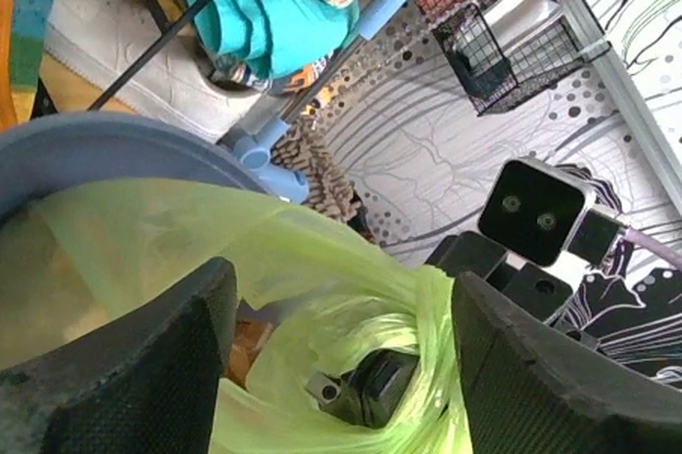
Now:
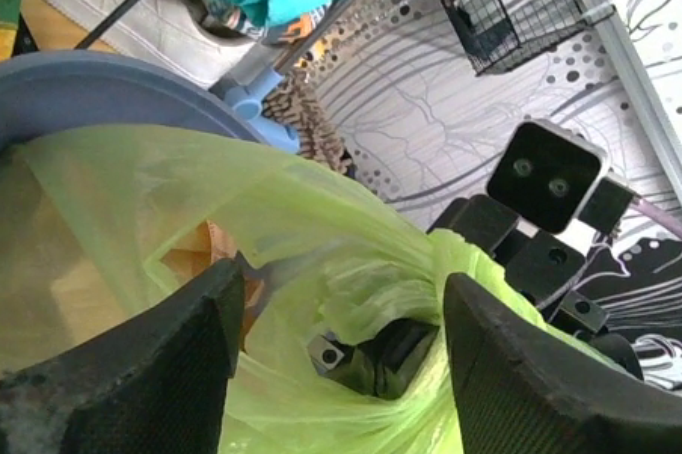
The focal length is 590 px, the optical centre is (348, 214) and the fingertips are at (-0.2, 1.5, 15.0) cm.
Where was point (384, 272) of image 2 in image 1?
[366, 307]
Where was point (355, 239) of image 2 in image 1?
[345, 278]
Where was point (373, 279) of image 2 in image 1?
[356, 314]
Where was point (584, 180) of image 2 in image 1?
[571, 213]
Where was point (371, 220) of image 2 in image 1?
[358, 259]
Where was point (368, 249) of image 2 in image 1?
[357, 287]
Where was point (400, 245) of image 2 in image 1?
[385, 281]
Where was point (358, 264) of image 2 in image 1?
[342, 301]
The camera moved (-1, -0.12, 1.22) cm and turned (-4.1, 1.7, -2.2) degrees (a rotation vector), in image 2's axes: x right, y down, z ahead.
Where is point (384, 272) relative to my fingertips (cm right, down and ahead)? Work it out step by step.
Same point in image 1: (366, 307)
Lens distortion: small
Without the rotation = (366, 307) rotated by (4.1, -1.7, 2.2) degrees = (346, 264)
Shift in x = 346 - 384 = -38 px
Pixels from centre = 346 - 348 = -2 px
Depth = (focal length * move right - pixels from centre * move ahead) / shift = (590 * (-1) - (-2) * 1.22) / (-38) = (-590 - (-2.44)) / (-38) = -587.56 / (-38) = 15.5 cm
Right of the camera = (x - centre x) * depth / focal length = (384 - 348) * 15.5 / 590 = 0.9 cm
Down from the camera = (y - centre y) * depth / focal length = (272 - 214) * 15.5 / 590 = 1.5 cm
Offset = (right, down, depth) - fingertips = (0.9, 1.5, 15.5) - (-0.2, 1.5, 15.0) = (1.1, 0.0, 0.5) cm
Between the fingers? yes
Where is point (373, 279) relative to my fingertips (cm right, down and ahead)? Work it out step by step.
Same point in image 1: (356, 314)
Lens distortion: small
Without the rotation = (356, 314) rotated by (4.1, -1.7, 2.2) degrees = (335, 271)
Shift in x = 335 - 373 = -38 px
Pixels from centre = 335 - 348 = -13 px
Depth = (focal length * move right - pixels from centre * move ahead) / shift = (590 * (-1) - (-13) * 1.22) / (-38) = (-590 - (-15.86)) / (-38) = -574.14 / (-38) = 15.1 cm
Right of the camera = (x - centre x) * depth / focal length = (373 - 348) * 15.1 / 590 = 0.6 cm
Down from the camera = (y - centre y) * depth / focal length = (279 - 214) * 15.1 / 590 = 1.7 cm
Offset = (right, down, depth) - fingertips = (0.6, 1.7, 15.1) - (-0.2, 1.5, 15.0) = (0.8, 0.2, 0.1) cm
Between the fingers? yes
